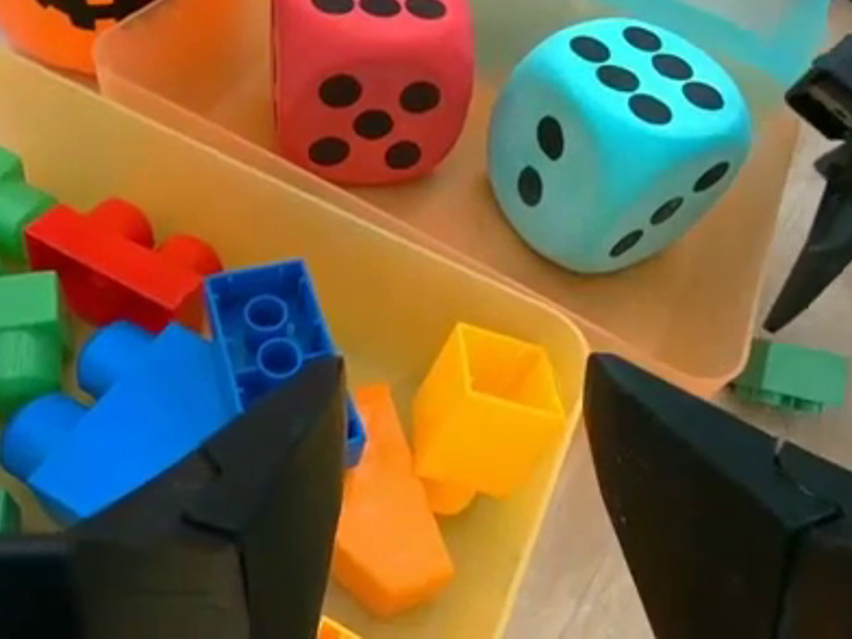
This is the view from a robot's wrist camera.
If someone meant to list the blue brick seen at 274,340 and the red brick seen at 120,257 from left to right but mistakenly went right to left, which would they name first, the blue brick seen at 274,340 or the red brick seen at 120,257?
the blue brick
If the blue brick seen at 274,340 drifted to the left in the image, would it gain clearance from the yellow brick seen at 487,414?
yes
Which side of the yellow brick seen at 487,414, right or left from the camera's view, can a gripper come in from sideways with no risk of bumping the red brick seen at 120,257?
right
